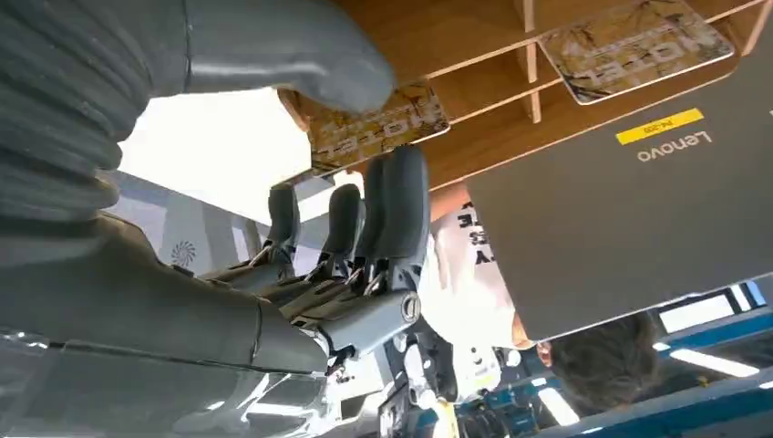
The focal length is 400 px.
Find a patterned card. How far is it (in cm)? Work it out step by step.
Pixel: (643, 43)
Opposite edges: (558, 71), (704, 21)
Size in the image = √((704 − 558)² + (71 − 21)²) = 154 px
Real size ≈ 5.6 cm
Depth = focal length × real size ÷ size in the image = 400 × 5.6 ÷ 154 = 14.5 cm
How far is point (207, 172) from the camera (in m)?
0.420
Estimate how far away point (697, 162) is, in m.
0.333
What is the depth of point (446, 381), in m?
2.093
